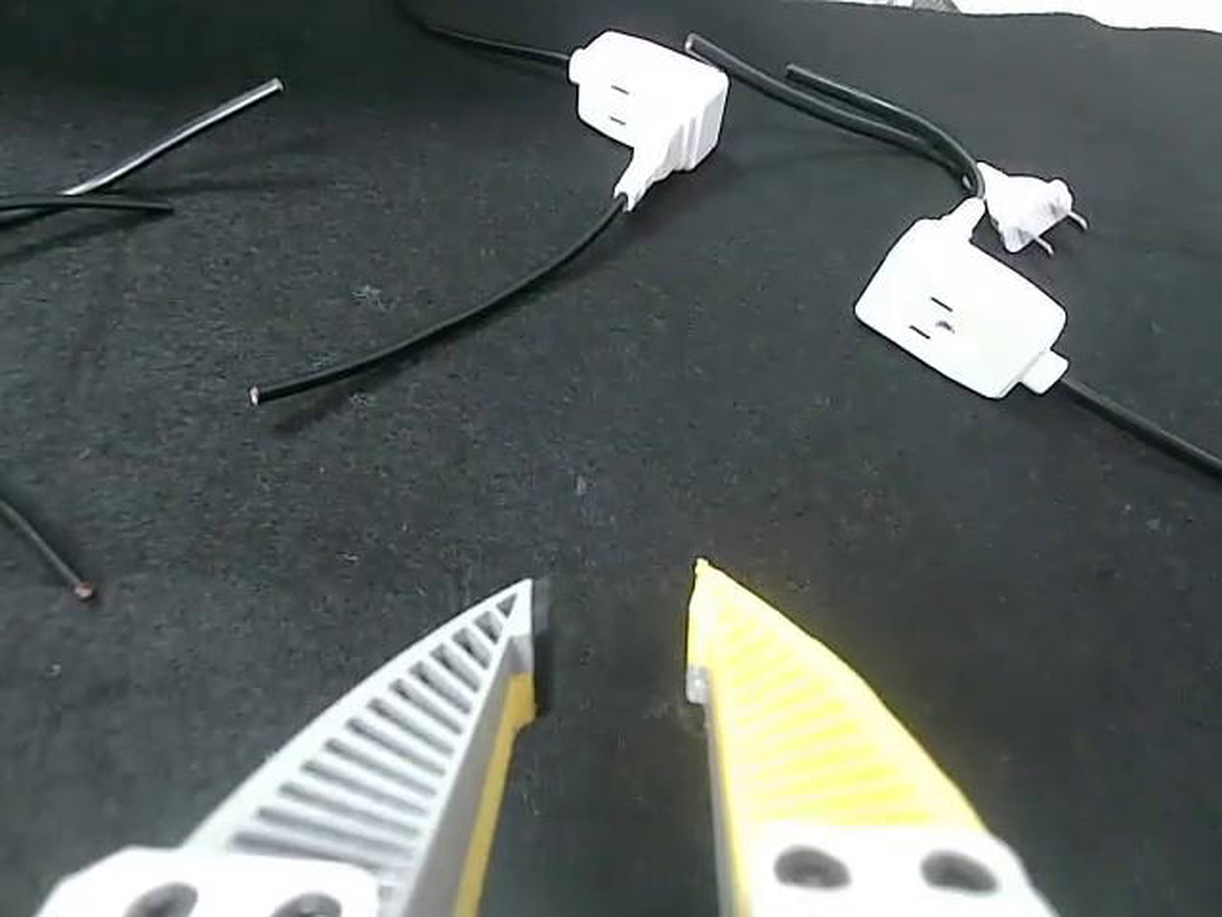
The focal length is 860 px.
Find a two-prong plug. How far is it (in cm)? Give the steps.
Pixel: (1022, 201)
Endpoints: (992, 220), (1067, 182)
Apparent size = sqrt((1067 - 992)**2 + (220 - 182)**2) = 84 px
Real size ~ 2.8 cm
Depth = focal length * real size / apparent size = 860 * 2.8 / 84 = 28.7 cm
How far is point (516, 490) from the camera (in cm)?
21.0
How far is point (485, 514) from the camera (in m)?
0.205
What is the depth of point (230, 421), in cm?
21.2
